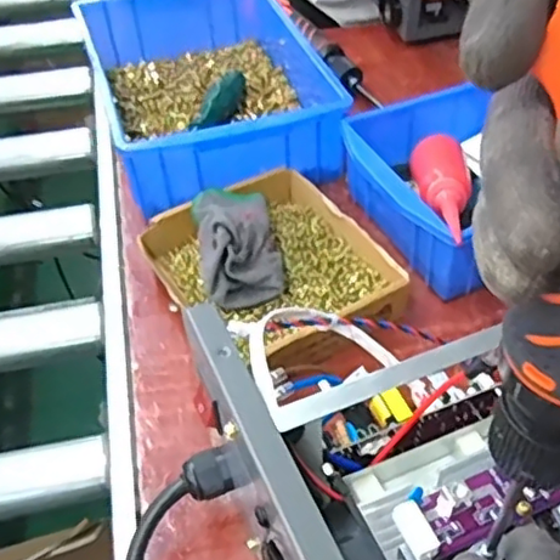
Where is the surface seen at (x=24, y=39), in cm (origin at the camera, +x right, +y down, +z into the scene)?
(-38.2, -36.2, 112.9)

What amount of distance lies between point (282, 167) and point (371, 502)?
1.129 feet

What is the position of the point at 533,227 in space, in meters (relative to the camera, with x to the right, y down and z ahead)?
(0.050, -0.010, 0.139)

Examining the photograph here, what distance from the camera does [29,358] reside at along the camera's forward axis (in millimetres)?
675

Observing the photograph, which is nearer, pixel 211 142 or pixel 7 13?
pixel 211 142

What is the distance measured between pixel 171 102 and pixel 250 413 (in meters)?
0.520

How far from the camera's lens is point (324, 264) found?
0.582 m

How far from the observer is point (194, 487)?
1.358 feet

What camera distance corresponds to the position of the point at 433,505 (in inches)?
11.82

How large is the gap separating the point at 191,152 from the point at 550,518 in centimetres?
42.1

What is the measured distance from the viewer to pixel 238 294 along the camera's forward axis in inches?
21.48

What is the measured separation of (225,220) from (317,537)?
0.304 metres

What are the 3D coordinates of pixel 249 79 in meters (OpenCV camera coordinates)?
(-0.031, -0.214, 0.780)

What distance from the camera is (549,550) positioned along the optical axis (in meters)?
0.248

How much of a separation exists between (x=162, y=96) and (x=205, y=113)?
0.257 feet

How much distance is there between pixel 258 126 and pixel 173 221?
108 millimetres

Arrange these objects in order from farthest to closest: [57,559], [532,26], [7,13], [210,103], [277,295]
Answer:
[7,13] > [57,559] > [210,103] > [277,295] > [532,26]

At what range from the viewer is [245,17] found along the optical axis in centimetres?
84.4

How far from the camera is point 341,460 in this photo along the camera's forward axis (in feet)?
1.339

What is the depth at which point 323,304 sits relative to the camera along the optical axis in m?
0.548

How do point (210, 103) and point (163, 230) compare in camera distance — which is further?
point (210, 103)

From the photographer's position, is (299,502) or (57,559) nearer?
(299,502)

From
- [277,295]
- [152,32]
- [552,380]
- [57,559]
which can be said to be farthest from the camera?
[57,559]
